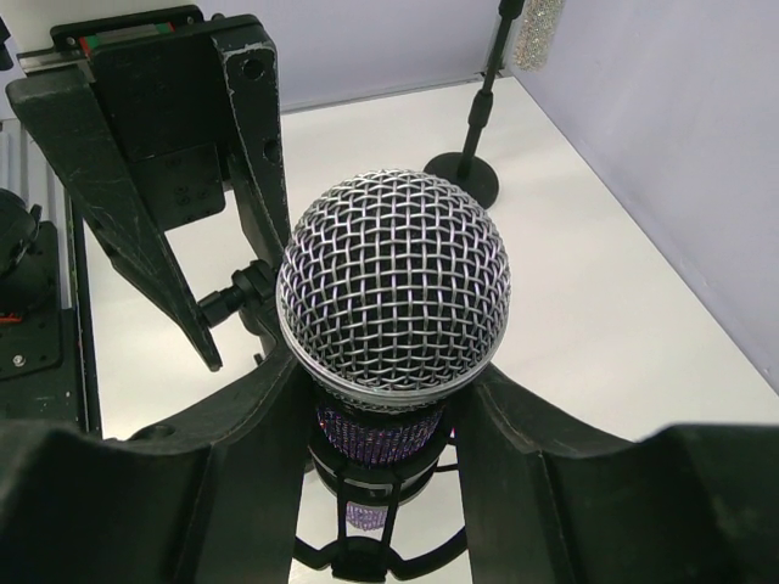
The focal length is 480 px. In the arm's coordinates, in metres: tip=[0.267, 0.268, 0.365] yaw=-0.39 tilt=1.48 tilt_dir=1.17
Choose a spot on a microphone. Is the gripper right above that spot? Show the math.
Microphone: at (393, 288)
Going straight down, the gripper lands at: (382, 348)
Gap right in the picture: about -0.003 m
Gap up in the picture: about -0.017 m (measured in the arm's xy plane; from this camera angle, the point appears above the landing spot)
Picture right, in the arm's axes = (cos(yaw), sin(yaw)) = (cos(-0.39), sin(-0.39)) = (0.925, -0.380)
Picture up, in the arm's axes = (-sin(yaw), cos(yaw)) = (0.380, 0.925)
Move = gap right * picture right + gap up * picture up = -0.003 * (0.925, -0.380) + (-0.017) * (0.380, 0.925) = (-0.009, -0.015) m
New position = tip + move = (0.267, 0.268) + (-0.009, -0.015) = (0.258, 0.253) m
Length of the move = sqrt((-0.009)^2 + (-0.015)^2) = 0.017 m
Lined up (within 0.02 m)? 0.017 < 0.02, so yes
